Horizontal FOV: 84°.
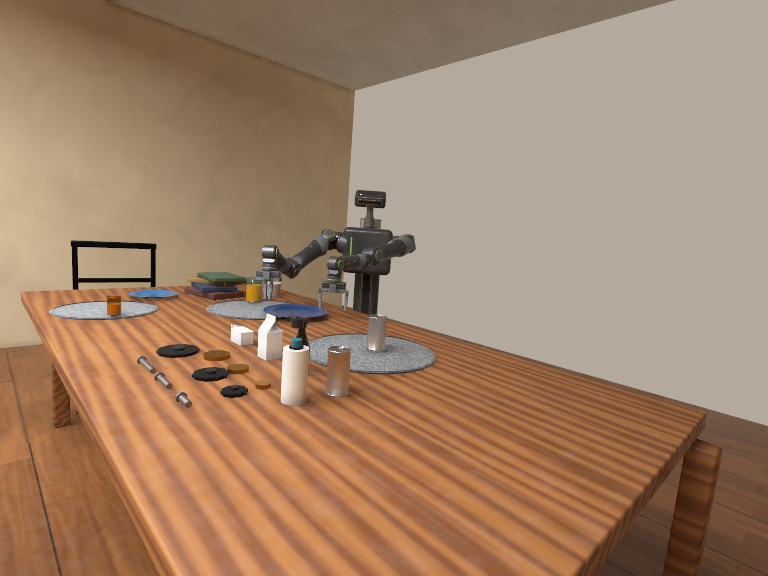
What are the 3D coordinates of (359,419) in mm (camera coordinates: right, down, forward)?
(-57, 304, 988)

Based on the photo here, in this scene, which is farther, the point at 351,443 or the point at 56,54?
the point at 56,54

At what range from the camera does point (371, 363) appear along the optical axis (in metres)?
1.393

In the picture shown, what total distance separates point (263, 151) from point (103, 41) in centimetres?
165.7

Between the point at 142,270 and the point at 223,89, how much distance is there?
2.020 m

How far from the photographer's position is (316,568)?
55.0cm

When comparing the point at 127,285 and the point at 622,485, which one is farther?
the point at 127,285

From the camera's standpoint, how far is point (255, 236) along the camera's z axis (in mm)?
4889

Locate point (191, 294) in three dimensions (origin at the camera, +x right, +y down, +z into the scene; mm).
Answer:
(-1084, 37, 2402)

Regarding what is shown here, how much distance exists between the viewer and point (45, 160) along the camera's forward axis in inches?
138.41

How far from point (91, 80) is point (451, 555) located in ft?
14.916

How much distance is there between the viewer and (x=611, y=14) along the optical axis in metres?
3.272

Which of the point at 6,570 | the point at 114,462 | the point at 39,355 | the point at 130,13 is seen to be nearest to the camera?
the point at 114,462

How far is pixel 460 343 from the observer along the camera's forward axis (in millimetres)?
1753

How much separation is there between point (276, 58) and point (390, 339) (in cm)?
416.4

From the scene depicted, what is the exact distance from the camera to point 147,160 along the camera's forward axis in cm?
402.6

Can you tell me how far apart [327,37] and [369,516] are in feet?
14.336

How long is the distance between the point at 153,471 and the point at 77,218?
12.699 feet

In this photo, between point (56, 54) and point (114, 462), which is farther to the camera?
point (56, 54)

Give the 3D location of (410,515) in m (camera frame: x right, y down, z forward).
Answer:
(0.041, 0.355, 0.666)

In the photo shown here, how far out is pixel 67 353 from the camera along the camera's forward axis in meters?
1.286

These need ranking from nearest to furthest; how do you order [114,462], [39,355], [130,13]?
1. [114,462]
2. [39,355]
3. [130,13]

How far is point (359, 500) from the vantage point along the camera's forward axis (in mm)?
694
